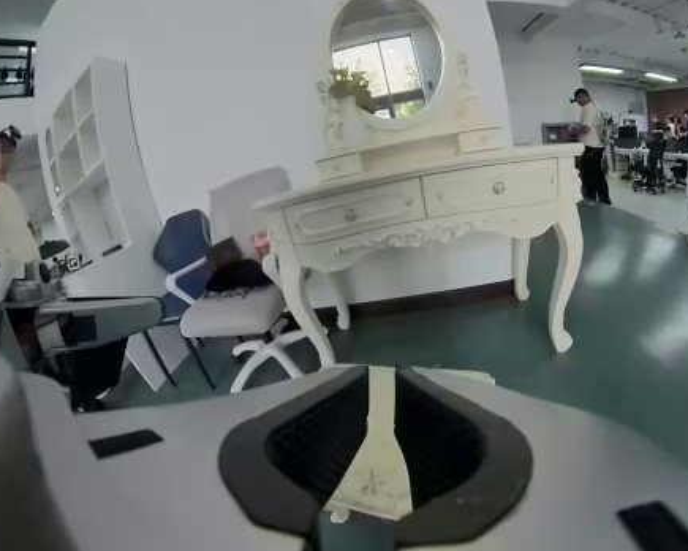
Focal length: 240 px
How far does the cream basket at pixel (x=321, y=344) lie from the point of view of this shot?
Not in view.
